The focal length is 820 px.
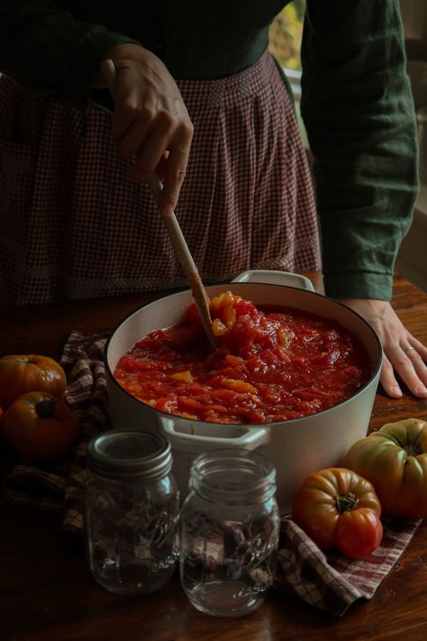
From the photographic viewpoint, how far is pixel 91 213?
180cm

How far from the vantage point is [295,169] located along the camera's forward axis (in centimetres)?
200

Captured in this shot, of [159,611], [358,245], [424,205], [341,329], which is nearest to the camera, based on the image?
[159,611]

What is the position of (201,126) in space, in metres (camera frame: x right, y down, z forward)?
(-0.03, -0.42, 1.78)

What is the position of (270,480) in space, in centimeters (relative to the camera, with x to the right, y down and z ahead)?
(6, 18, 92)

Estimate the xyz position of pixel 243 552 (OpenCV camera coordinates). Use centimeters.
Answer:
(3, 26, 93)

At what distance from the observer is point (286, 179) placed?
1961 millimetres

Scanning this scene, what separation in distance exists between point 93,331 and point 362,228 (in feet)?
1.93

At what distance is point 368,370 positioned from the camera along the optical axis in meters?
1.28

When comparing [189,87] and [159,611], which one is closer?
[159,611]

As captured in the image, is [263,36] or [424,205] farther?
[424,205]

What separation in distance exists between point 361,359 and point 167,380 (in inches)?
12.6

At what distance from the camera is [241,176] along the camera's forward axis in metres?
1.89

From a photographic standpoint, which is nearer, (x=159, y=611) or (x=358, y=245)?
(x=159, y=611)

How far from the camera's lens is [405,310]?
171 centimetres

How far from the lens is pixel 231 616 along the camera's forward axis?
3.07 feet

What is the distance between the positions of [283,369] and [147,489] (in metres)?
0.38

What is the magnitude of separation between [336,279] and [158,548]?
0.83m

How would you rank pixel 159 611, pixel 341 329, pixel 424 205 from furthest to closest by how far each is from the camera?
pixel 424 205 → pixel 341 329 → pixel 159 611

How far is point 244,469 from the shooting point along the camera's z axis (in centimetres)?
94

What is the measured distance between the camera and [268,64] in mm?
1927

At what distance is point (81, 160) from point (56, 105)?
0.43 feet

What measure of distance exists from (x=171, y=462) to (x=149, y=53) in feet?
2.24
